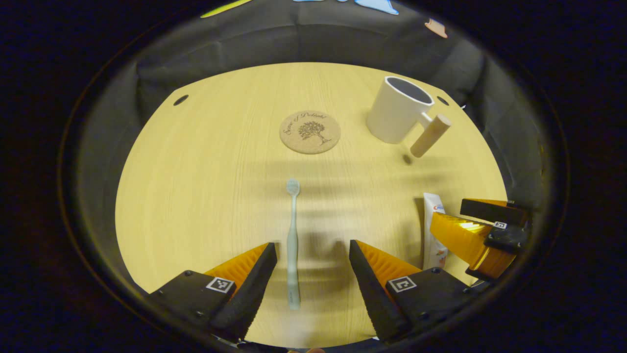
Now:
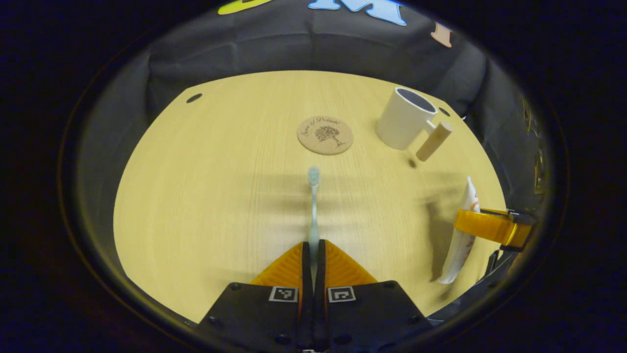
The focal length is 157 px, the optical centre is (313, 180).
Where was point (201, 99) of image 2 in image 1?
[187, 100]
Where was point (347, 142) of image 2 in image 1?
[333, 139]
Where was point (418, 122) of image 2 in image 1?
[412, 115]
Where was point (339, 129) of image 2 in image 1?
[324, 124]
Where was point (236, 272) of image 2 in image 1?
hidden
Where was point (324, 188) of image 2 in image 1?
[307, 189]
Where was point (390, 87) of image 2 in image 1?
[382, 76]
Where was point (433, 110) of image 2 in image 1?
[429, 100]
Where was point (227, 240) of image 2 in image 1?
[215, 246]
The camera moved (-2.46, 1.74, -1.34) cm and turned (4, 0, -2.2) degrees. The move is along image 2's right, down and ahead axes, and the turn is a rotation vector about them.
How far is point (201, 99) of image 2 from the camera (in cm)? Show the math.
In image 1: (187, 100)
Lens distortion: too large to triangulate
Depth by eye ≈ 33.4 cm
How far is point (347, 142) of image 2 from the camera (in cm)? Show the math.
In image 1: (333, 139)
Lens distortion: too large to triangulate
Depth by eye ≈ 26.3 cm
